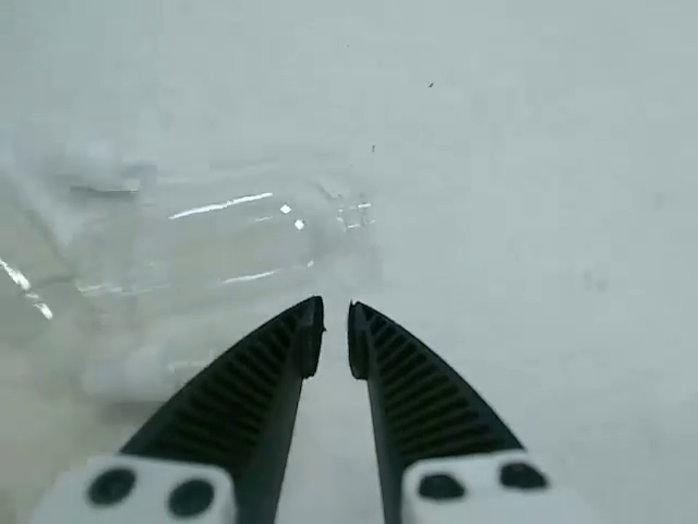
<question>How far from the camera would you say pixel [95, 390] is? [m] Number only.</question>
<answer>0.216</answer>
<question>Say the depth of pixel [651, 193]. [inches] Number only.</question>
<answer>8.1</answer>
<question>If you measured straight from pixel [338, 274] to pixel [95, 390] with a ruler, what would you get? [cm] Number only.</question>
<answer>11.8</answer>
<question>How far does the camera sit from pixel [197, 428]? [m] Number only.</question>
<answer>0.088</answer>
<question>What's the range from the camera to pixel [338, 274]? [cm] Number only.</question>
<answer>21.2</answer>
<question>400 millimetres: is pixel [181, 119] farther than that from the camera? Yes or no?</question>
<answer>no</answer>
